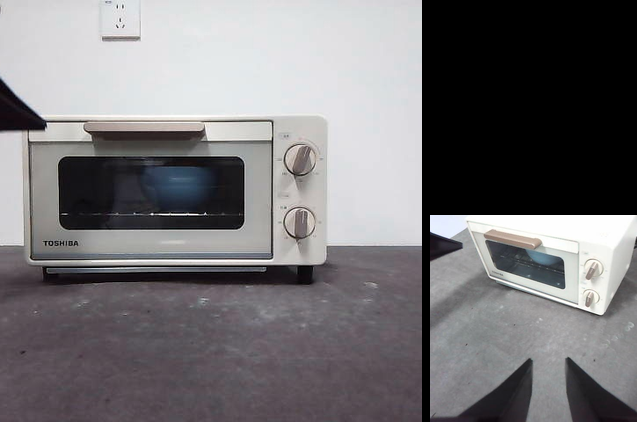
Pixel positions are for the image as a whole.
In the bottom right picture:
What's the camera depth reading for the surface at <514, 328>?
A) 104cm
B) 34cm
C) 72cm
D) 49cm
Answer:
D) 49cm
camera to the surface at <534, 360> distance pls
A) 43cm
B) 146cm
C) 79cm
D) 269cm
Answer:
A) 43cm
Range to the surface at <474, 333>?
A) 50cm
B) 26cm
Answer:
A) 50cm
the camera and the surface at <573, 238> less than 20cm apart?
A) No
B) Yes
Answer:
A) No
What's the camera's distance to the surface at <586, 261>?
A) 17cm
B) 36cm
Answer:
B) 36cm
